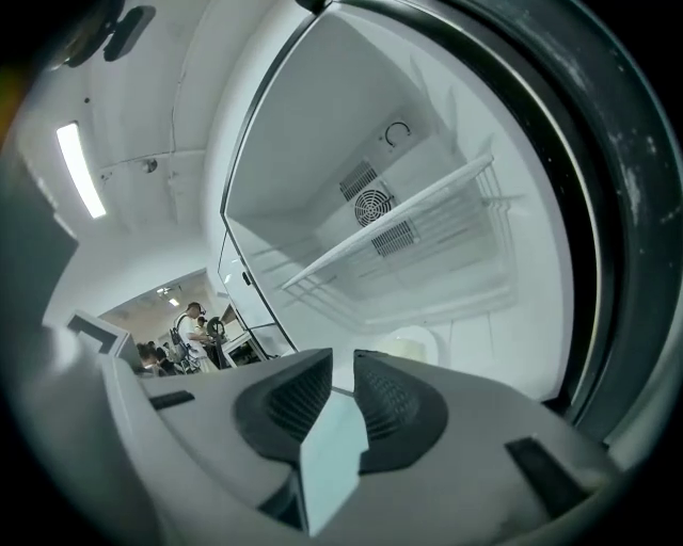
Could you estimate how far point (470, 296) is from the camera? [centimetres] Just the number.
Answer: 23.1
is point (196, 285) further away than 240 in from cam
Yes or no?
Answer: no
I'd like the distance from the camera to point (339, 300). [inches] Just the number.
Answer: 14.2
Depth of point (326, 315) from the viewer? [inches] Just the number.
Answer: 12.8
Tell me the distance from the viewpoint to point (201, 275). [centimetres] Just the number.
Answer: 260.4
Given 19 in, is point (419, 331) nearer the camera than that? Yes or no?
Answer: yes
